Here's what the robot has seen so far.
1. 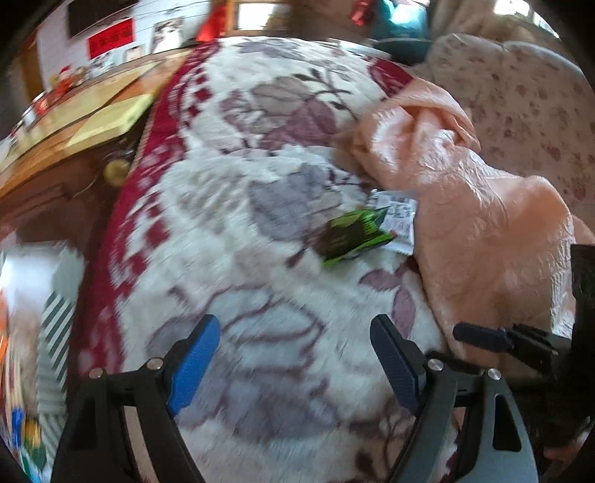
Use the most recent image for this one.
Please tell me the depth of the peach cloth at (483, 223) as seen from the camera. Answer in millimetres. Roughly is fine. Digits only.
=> 164
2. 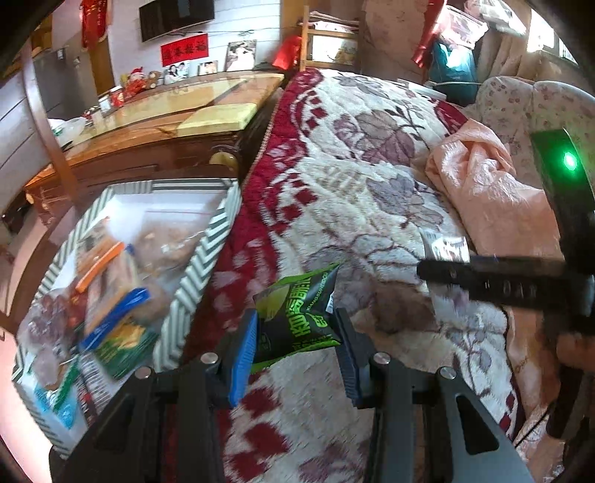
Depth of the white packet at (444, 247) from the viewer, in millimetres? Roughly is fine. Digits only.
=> 160
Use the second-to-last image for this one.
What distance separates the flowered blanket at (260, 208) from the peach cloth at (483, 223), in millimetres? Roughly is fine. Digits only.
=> 223
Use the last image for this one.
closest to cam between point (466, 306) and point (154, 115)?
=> point (466, 306)
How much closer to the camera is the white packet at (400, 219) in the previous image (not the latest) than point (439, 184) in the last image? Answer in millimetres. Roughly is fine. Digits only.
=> 154
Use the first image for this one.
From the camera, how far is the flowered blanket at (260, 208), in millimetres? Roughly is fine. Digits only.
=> 214
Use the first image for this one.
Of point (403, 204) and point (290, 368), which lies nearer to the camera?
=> point (290, 368)
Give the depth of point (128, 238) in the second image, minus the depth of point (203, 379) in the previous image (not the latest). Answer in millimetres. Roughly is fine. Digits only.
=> 96
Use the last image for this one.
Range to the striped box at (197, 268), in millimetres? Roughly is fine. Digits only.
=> 170
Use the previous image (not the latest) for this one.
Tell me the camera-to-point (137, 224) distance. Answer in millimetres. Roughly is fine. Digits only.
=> 192
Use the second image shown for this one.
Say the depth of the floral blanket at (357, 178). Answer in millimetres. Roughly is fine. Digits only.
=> 319
